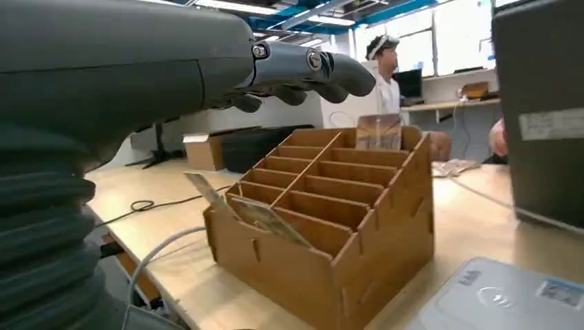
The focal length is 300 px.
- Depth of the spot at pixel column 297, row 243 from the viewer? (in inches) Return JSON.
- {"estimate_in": 9.1}
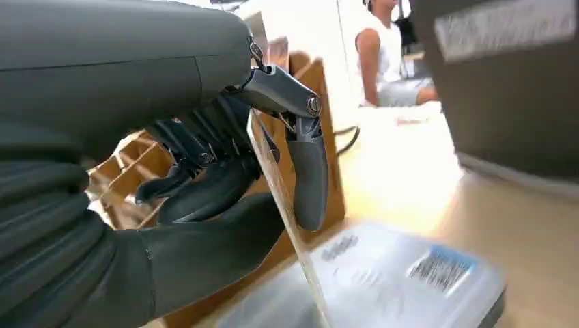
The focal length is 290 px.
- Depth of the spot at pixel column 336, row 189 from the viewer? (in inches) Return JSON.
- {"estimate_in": 9.5}
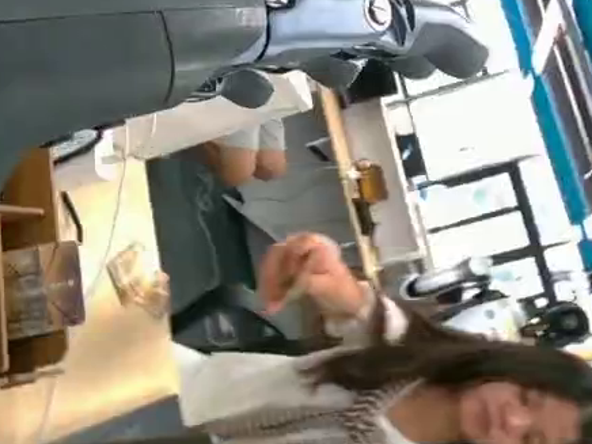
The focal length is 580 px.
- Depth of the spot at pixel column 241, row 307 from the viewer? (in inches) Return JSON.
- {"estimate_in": 46.5}
